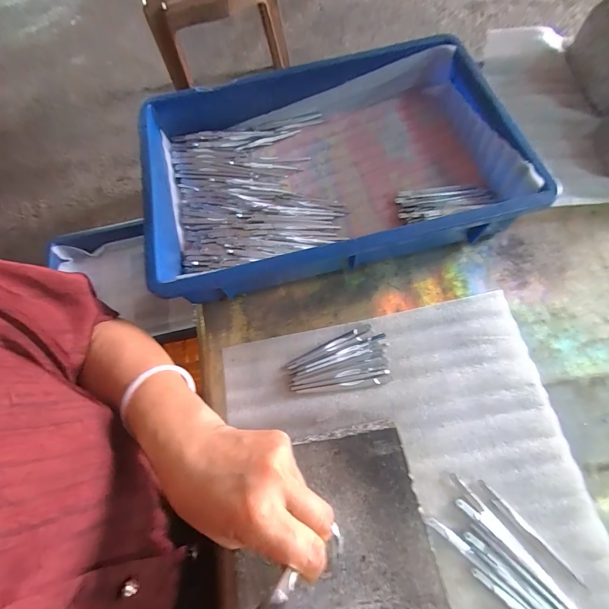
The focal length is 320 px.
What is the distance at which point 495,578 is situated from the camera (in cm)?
27.2

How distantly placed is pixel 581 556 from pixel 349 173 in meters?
0.463

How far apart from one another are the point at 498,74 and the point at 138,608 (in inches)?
28.98

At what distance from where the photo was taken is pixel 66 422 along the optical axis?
0.219 metres

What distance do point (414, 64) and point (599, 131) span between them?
265mm

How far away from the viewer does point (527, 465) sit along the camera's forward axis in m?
0.301

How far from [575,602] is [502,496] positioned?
84 millimetres

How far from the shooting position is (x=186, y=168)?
17.59 inches

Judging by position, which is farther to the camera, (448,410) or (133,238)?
(133,238)

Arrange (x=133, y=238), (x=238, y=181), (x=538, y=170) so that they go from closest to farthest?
(x=538, y=170), (x=238, y=181), (x=133, y=238)

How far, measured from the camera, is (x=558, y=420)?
316 millimetres

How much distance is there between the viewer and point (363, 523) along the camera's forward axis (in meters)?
0.250

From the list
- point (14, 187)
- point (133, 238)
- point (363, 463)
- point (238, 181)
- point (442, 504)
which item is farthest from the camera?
point (14, 187)

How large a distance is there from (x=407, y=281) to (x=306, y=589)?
30.3 centimetres

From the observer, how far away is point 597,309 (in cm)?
35.6

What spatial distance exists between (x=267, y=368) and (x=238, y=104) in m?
0.361

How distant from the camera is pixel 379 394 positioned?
1.103 feet

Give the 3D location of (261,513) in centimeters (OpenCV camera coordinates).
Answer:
(-2.4, 11.4, 17.6)

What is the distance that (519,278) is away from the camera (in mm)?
377

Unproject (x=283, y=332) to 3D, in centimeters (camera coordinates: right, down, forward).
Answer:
(-2.5, 3.2, 37.4)

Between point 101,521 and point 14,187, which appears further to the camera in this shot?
point 14,187

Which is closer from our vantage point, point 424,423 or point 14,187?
point 424,423

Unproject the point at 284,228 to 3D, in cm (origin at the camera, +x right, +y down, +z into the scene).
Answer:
(-2.4, -9.4, 40.0)
